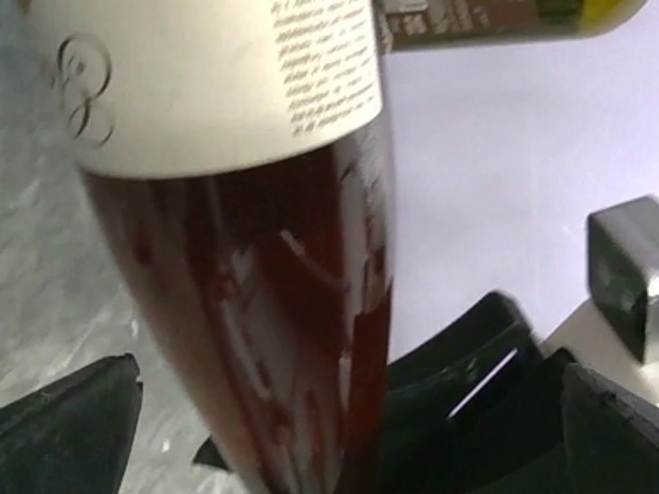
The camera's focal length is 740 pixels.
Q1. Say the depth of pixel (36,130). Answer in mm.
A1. 306

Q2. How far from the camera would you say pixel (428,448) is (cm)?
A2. 26.8

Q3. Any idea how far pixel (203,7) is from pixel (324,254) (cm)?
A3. 5.8

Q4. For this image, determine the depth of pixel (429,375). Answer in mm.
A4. 258

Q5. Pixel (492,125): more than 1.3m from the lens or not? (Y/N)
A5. N

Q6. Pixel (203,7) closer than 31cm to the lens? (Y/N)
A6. Y

